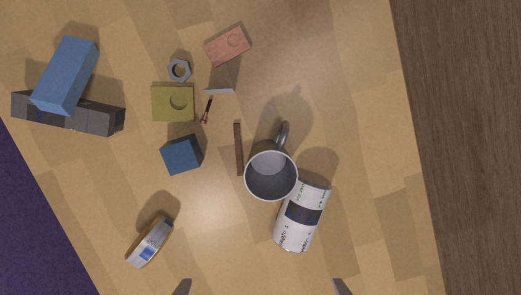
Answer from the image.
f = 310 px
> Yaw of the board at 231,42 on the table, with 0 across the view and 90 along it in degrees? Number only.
27
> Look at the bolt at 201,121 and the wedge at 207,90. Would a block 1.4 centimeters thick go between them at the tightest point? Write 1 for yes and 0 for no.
0
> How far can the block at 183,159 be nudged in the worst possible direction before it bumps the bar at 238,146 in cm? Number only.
5.3
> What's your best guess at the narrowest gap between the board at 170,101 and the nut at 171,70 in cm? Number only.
0.6
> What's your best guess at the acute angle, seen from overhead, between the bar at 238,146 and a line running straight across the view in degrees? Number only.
87
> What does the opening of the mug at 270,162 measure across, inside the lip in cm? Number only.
7.2
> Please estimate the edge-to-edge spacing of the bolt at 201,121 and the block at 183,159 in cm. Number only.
2.2
